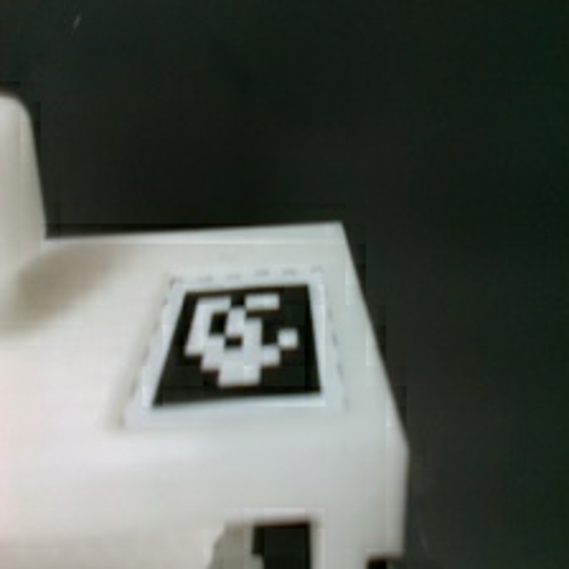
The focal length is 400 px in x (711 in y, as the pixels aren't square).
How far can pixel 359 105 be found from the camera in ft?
0.42

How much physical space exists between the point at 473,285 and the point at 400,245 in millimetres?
28

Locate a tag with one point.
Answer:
[245, 344]

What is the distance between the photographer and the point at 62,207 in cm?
13.1

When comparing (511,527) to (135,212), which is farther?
(511,527)

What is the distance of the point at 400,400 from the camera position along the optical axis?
0.487ft

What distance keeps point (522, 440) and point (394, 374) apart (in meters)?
0.05

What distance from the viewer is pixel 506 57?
12.8cm

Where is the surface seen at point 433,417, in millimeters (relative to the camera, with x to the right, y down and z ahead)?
(54, 29, 150)

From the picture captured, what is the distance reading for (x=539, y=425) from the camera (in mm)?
153

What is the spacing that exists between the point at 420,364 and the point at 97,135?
0.387 ft

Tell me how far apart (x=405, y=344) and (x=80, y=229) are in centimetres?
11.3

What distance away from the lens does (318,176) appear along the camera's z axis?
13.2 cm

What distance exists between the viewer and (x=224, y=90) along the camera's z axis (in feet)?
0.41

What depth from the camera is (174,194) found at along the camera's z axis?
13.1cm

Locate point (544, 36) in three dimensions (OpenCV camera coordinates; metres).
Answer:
(0.081, -0.043, 0.127)

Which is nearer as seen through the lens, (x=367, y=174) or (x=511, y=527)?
(x=367, y=174)
